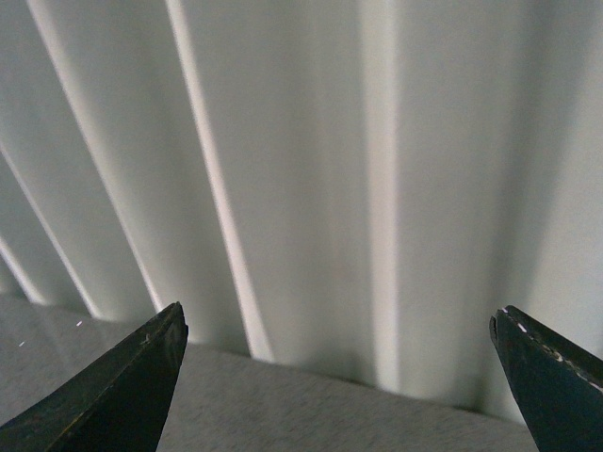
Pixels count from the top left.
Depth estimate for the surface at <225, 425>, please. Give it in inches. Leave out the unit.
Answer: 15.8
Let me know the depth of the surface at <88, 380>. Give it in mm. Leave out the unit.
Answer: 70
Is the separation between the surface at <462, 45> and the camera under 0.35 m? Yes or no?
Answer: yes
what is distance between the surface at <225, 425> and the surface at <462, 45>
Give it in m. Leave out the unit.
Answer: 0.409
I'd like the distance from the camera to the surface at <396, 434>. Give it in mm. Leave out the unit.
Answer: 366
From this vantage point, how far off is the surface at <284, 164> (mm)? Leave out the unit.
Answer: 334
